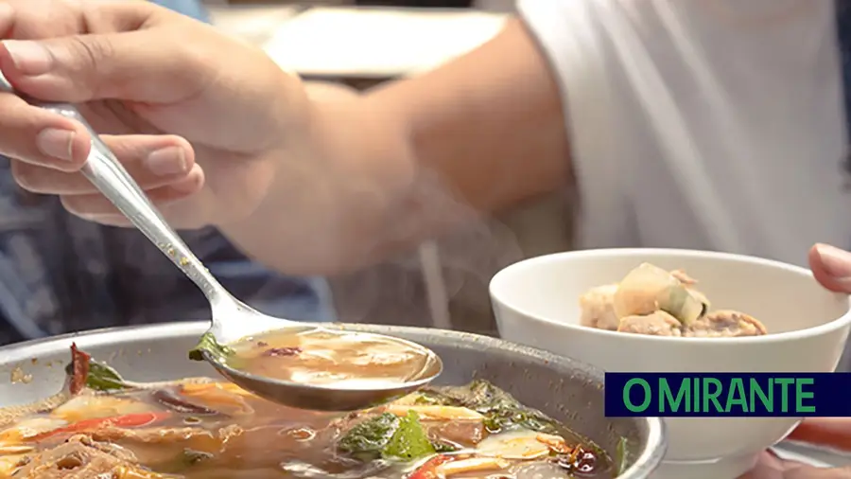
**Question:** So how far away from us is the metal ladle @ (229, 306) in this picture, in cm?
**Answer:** approx. 47.1 cm

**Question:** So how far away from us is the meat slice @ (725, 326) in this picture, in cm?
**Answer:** approx. 50.1 cm

